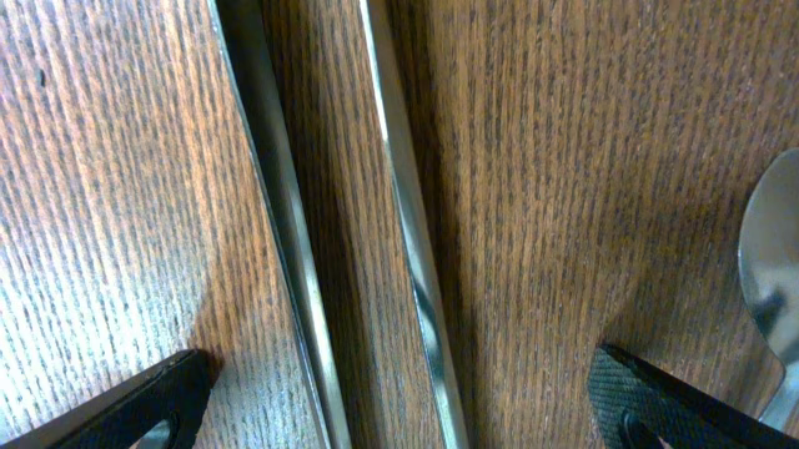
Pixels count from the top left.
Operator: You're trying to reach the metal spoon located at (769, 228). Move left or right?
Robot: right
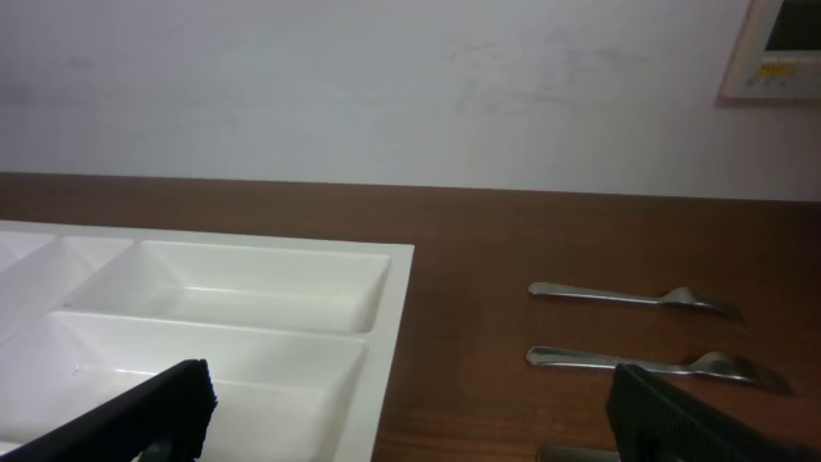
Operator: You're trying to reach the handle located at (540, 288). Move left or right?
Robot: right
